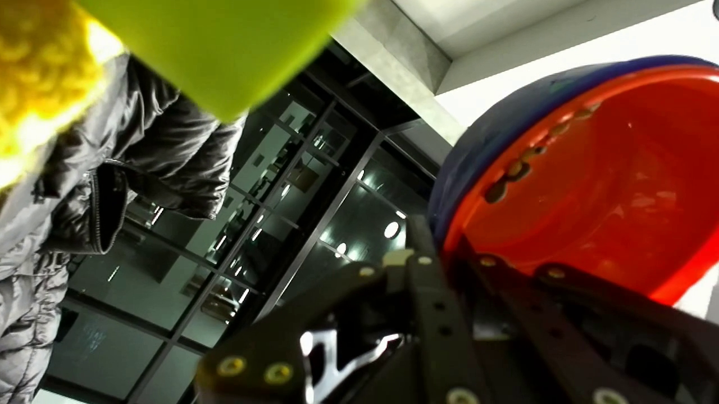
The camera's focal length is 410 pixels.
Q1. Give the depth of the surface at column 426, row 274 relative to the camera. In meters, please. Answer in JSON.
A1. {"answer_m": 0.12}

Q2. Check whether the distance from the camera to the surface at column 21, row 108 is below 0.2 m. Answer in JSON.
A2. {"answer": true}

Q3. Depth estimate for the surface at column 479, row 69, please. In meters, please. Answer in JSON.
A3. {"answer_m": 3.97}

